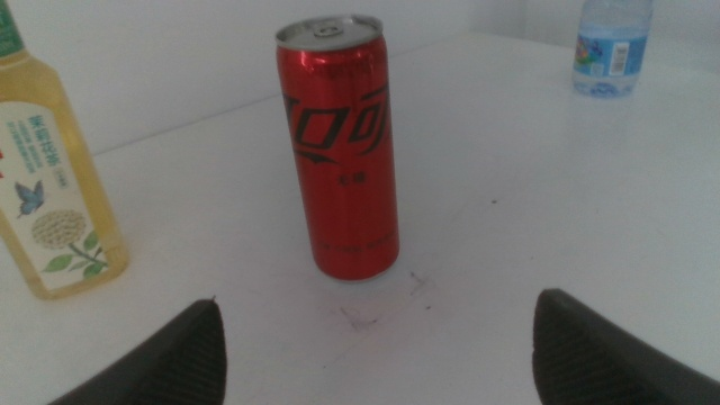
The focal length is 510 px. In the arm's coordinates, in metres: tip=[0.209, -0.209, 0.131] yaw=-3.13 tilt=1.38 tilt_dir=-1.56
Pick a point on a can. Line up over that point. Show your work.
Can: pixel (342, 146)
Spot straight below the gripper: below the picture
Offset right in the picture ≈ -0.012 m
Offset up in the picture ≈ 0.149 m
Picture right, in the arm's axes = (cos(yaw), sin(yaw)) = (cos(-3.13), sin(-3.13)) = (-1.000, -0.012)
Picture up, in the arm's axes = (-sin(yaw), cos(yaw)) = (0.012, -1.000)
Move = offset right * picture right + offset up * picture up = -0.012 * (-1.000, -0.012) + 0.149 * (0.012, -1.000) = (0.014, -0.149) m
Target = tip + move = (0.209, -0.209) + (0.014, -0.149) = (0.223, -0.358) m
Distance to move = sqrt(0.014^2 + (-0.149)^2) = 0.150 m
Already lined up (within 0.02 m)? 0.150 >= 0.02, so no
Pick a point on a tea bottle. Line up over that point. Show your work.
Tea bottle: pixel (51, 192)
Spot straight below the gripper: below the picture
Offset right in the picture ≈ -0.184 m
Offset up in the picture ≈ 0.174 m
Picture right, in the arm's axes = (cos(yaw), sin(yaw)) = (cos(-3.13), sin(-3.13)) = (-1.000, -0.012)
Picture up, in the arm's axes = (-sin(yaw), cos(yaw)) = (0.012, -1.000)
Move = offset right * picture right + offset up * picture up = -0.184 * (-1.000, -0.012) + 0.174 * (0.012, -1.000) = (0.186, -0.172) m
Target = tip + move = (0.209, -0.209) + (0.186, -0.172) = (0.395, -0.381) m
Distance to move = sqrt(0.186^2 + (-0.172)^2) = 0.253 m
Already lined up (within 0.02 m)? 0.253 >= 0.02, so no
